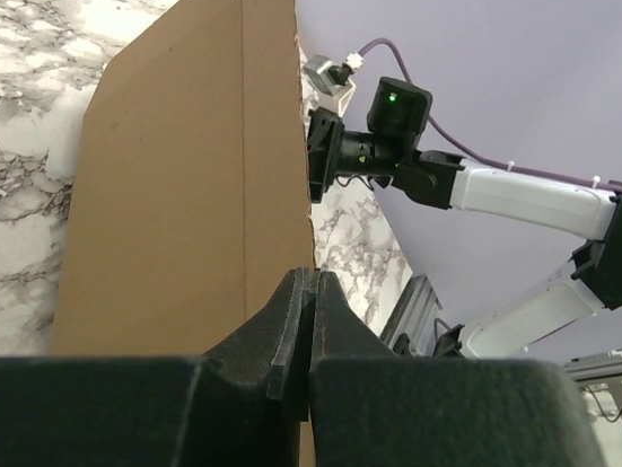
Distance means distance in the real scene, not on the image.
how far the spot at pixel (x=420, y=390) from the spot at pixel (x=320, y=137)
about 47.9 centimeters
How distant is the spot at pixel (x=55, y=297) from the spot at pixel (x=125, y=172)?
about 13.3 centimeters
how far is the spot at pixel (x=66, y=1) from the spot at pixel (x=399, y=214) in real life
about 67.8 centimeters
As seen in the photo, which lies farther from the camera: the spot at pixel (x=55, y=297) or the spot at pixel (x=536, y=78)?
the spot at pixel (x=536, y=78)
